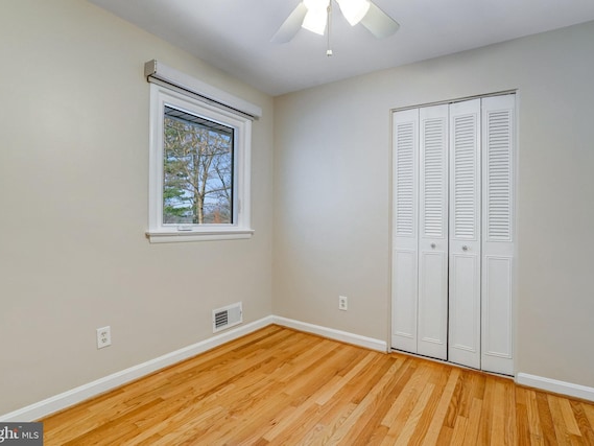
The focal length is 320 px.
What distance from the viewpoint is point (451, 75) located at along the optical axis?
245 cm

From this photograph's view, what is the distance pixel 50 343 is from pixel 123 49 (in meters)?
1.88

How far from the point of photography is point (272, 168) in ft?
11.3

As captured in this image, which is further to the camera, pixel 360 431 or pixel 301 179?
pixel 301 179

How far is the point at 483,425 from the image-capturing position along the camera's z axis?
1737 millimetres

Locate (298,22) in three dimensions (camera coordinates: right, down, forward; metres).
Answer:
(0.01, -1.07, 1.71)

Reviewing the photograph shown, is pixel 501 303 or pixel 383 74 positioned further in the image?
pixel 383 74

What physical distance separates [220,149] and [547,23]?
2.57 metres

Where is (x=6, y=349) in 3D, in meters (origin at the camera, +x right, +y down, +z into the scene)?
(-1.51, 0.66, 1.70)

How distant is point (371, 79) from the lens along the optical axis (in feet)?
9.27

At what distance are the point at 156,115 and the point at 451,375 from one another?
2877 mm

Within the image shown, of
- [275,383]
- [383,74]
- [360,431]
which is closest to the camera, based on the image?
[360,431]

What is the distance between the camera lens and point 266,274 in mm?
3396

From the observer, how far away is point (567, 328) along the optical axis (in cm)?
204

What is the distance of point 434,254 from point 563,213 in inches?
34.2

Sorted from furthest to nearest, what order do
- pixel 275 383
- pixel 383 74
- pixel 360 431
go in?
pixel 383 74 > pixel 275 383 > pixel 360 431

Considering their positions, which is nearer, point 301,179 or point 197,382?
point 197,382

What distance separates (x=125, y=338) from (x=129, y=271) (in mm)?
459

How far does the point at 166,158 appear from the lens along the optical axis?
2.47 meters

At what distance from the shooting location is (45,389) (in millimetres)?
1830

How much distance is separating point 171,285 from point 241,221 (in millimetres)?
919

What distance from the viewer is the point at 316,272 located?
124 inches

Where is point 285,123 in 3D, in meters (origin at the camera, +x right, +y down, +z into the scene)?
(-0.12, -1.05, 3.37)
